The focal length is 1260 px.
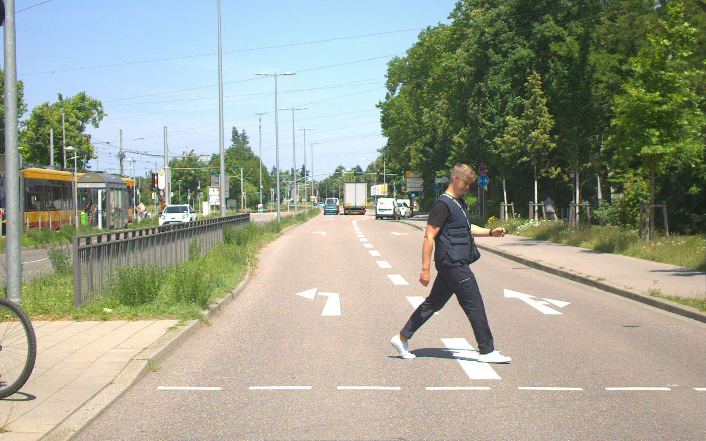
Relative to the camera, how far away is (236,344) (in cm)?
1304

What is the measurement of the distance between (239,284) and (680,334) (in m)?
7.81

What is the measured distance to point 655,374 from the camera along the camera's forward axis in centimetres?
1098

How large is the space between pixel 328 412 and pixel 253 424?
29.5 inches

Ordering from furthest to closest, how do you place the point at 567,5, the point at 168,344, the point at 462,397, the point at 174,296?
the point at 567,5 → the point at 174,296 → the point at 168,344 → the point at 462,397

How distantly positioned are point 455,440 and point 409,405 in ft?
4.44

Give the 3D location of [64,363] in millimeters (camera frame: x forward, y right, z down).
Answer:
(10732, -2435, 1248)

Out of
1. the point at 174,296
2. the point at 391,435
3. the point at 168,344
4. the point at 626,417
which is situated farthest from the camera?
the point at 174,296

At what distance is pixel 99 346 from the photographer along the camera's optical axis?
12002mm

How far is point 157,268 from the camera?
18.9 m

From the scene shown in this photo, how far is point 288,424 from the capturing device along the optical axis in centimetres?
841

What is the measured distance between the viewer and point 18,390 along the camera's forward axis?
29.2 feet

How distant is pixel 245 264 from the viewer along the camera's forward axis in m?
24.0

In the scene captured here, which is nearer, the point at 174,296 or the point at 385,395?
the point at 385,395

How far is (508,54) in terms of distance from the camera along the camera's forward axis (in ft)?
196

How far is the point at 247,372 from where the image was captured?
1094cm

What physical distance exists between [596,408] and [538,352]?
339cm

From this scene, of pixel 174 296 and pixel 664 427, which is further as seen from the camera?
pixel 174 296

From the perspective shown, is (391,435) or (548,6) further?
(548,6)

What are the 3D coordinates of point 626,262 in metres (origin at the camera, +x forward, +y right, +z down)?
(27.09, 5.92, 1.00)

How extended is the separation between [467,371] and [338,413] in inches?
94.9

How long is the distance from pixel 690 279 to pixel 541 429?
557 inches

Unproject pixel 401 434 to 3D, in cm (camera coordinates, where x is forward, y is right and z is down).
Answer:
(805, 33, 139)
